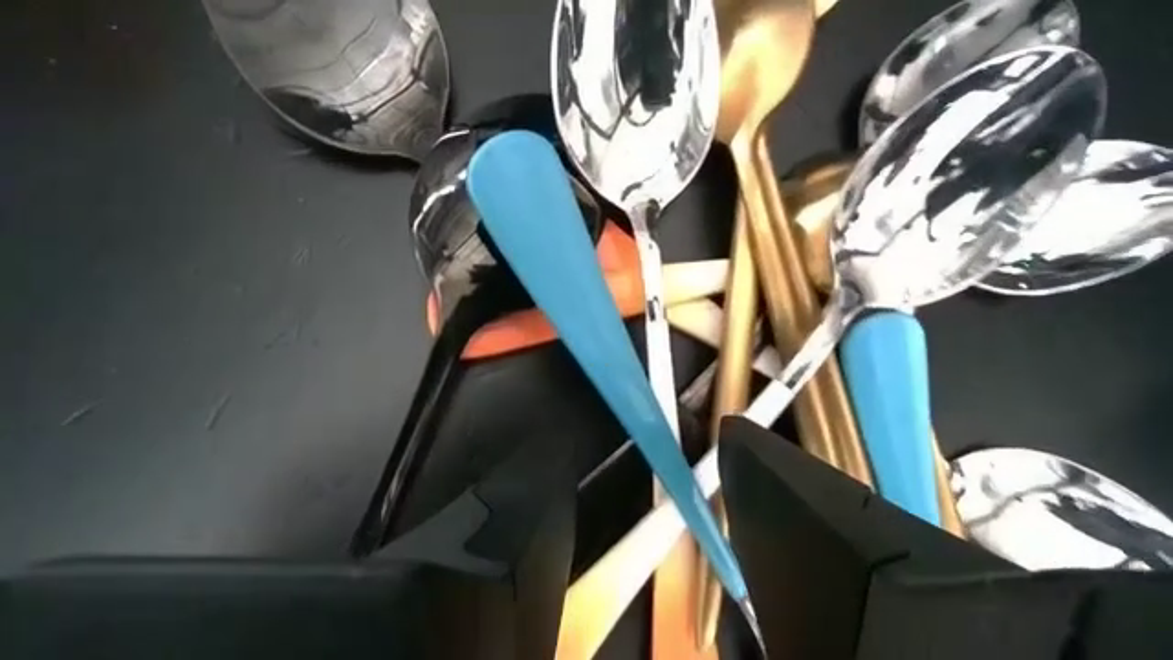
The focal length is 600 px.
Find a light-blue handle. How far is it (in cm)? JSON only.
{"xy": [882, 349], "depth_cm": 10.9}
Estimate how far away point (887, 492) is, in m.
0.111
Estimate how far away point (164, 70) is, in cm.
11.4
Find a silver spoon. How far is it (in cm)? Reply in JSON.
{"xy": [343, 57], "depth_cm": 11.2}
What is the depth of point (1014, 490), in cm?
12.1
